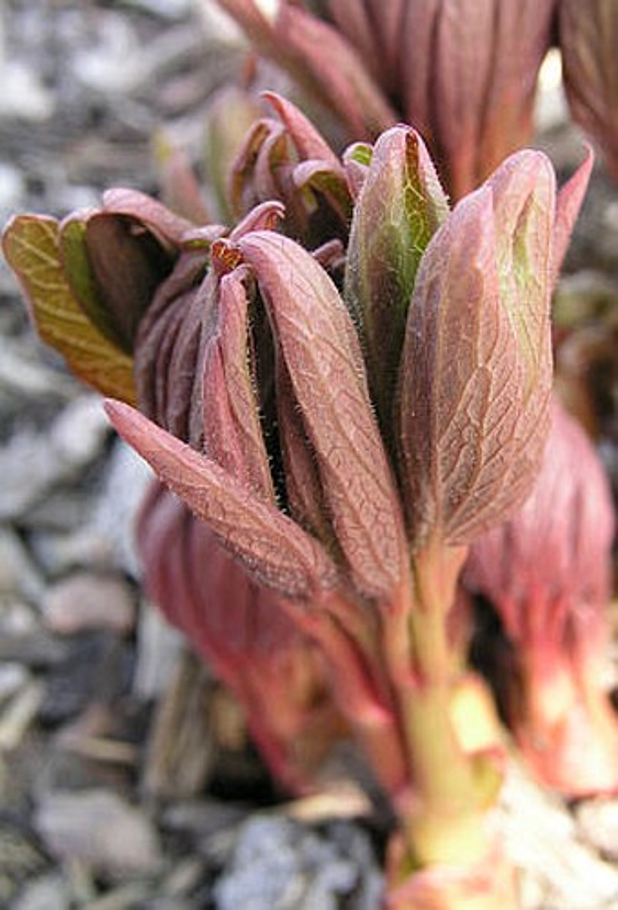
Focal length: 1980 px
Input: Guess how far the green leaf @ (333, 409) is from the lens.
a. 34.6 centimetres
b. 20.2 centimetres
c. 59.2 centimetres
Output: b
Input: Is the thick stem @ (438, 747) nearer the camera than the unfurling leaf @ (480, 356), or is it the reverse?
a. the thick stem
b. the unfurling leaf
Output: b
Input: Check: the gray stone @ (99, 832) nearer than 16 centimetres to camera?
a. No
b. Yes
Output: a
Input: Is the spot at pixel (473, 518) more in the foreground than the spot at pixel (497, 59)?
a. No
b. Yes
Output: b
Input: What distance is the spot at pixel (593, 520) from the camera at?
a. 42.8 centimetres
b. 27.2 centimetres
Output: b
Input: How far is the spot at pixel (506, 24) from where the picture was taken?
a. 5.8 centimetres
b. 25.0 centimetres
c. 52.0 centimetres
d. 12.0 centimetres
Output: b
Input: What is the true 3D distance from the unfurling leaf @ (480, 356) to the gray stone @ (99, 832)?
a. 8.7 centimetres
b. 13.3 centimetres
Output: b
